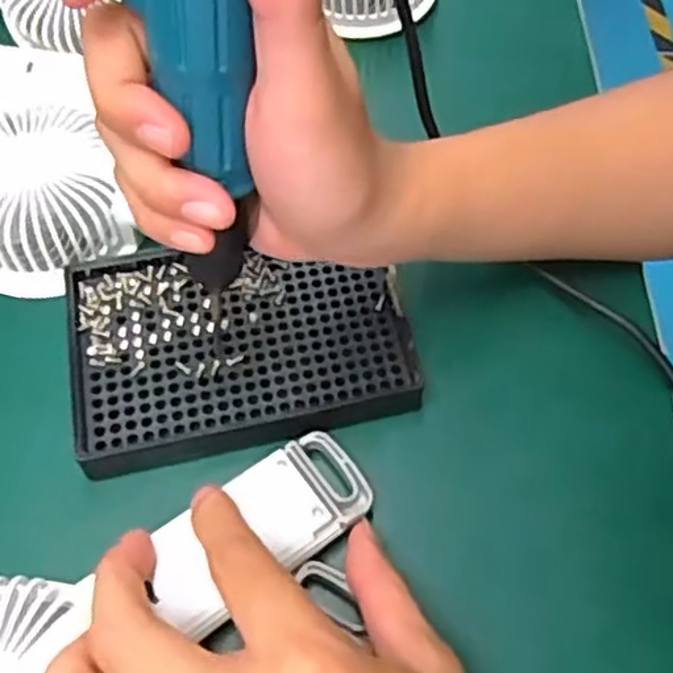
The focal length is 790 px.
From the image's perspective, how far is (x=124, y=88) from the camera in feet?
0.752

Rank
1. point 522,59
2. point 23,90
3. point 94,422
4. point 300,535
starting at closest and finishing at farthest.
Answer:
point 300,535
point 94,422
point 23,90
point 522,59

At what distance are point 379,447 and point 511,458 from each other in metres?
0.055

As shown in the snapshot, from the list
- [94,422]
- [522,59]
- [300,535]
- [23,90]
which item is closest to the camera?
[300,535]

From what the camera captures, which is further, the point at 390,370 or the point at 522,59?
the point at 522,59

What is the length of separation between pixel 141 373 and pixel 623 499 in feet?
0.663

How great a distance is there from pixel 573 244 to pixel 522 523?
119 mm

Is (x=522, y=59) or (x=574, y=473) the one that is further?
(x=522, y=59)

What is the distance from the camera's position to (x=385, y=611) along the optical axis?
0.885 feet

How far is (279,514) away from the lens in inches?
11.63

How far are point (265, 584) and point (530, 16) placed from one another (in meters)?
0.376

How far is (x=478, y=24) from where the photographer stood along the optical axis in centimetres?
45.3

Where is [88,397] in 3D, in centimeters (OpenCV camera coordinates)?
(-9.9, 2.4, 32.8)

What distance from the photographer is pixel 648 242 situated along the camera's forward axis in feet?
1.145

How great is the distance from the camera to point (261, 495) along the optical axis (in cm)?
29.8

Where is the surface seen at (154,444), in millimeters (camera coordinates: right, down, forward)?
(-71, 42, 321)

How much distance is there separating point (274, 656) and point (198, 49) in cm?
16.7

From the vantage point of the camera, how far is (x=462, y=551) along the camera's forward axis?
30.9cm

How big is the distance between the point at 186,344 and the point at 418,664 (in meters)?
0.158

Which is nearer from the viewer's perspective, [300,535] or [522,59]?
[300,535]

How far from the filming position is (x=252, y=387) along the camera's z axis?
330 mm

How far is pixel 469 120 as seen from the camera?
0.451 metres

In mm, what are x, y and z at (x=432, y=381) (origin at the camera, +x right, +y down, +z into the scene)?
(43, 20, 351)
